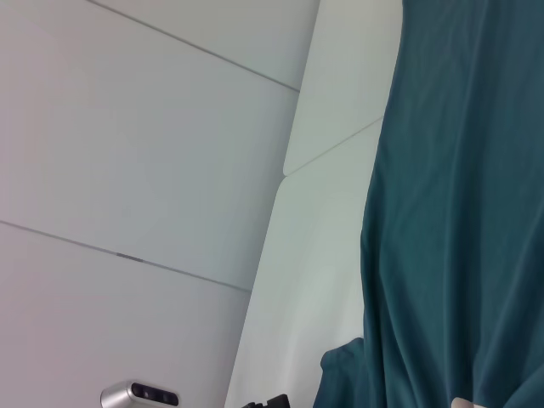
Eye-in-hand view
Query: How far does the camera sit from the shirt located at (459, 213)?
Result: Approximately 0.414 m.
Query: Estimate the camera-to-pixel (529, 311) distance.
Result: Approximately 0.331 m.
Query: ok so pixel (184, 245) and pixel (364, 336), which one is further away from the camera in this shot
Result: Pixel (184, 245).
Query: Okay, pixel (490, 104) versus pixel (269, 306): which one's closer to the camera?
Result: Pixel (490, 104).
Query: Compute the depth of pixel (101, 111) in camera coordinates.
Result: Approximately 0.880 m.
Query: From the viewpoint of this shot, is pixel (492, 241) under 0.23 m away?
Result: Nope.
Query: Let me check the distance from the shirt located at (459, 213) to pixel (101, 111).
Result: Approximately 0.664 m.
